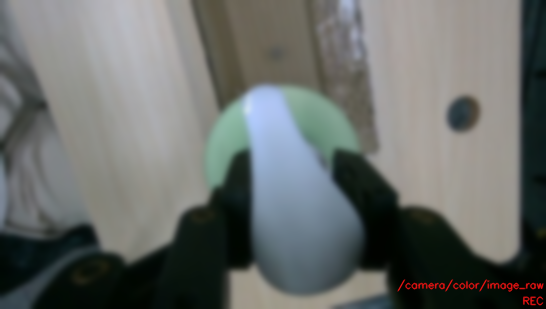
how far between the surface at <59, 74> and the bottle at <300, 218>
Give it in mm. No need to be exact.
368 millimeters

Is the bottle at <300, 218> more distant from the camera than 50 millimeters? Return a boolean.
true

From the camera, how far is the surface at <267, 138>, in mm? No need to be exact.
95 millimeters

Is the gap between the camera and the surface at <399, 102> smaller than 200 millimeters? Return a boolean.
false

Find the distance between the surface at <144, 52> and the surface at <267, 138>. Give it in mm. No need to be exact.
295 millimeters

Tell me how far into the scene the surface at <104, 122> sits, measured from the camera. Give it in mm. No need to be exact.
334 millimeters

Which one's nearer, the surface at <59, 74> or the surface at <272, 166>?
the surface at <272, 166>

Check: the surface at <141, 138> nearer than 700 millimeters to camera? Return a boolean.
true

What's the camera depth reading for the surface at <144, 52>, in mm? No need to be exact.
324 millimeters

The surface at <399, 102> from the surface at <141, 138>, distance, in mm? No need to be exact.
333 millimeters

